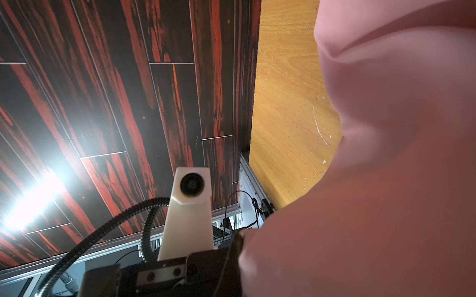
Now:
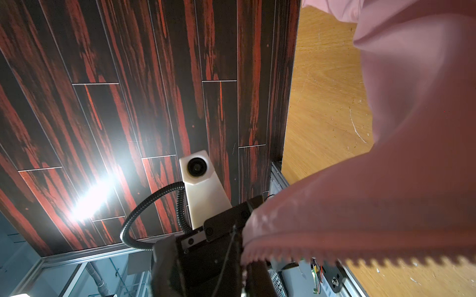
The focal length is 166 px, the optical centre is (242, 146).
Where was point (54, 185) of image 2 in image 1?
out of view
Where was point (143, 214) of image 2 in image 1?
[95, 218]
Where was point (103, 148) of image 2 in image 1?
[20, 148]
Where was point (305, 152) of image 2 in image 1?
[270, 147]
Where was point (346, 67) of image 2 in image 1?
[310, 56]
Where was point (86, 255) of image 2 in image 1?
[27, 271]
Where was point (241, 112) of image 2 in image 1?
[203, 100]
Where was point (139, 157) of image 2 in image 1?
[77, 157]
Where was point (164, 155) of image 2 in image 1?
[111, 152]
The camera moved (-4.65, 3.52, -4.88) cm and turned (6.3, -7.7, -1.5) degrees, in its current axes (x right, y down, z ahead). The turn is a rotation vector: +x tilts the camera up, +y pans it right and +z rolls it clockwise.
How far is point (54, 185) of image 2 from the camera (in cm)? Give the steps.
Match in image 1: out of view, so can't triangulate
Depth by eye: about 53.7 cm
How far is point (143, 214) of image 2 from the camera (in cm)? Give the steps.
Match in image 1: (95, 218)
Lens distortion: small
With the camera's turn undone = (95, 218) rotated by (-6.3, 7.7, 1.5) degrees = (123, 228)
Disparity in x = 123 - 143 = -20 px
Pixels from centre = 123 - 242 = -119 px
Depth = (focal length * move right - pixels from centre * move ahead) / disparity = (166 * (-4.65) - (-119) * (-4.88)) / (-20) = (-771.9 - 580.72) / (-20) = -1352.62 / (-20) = 67.6 cm
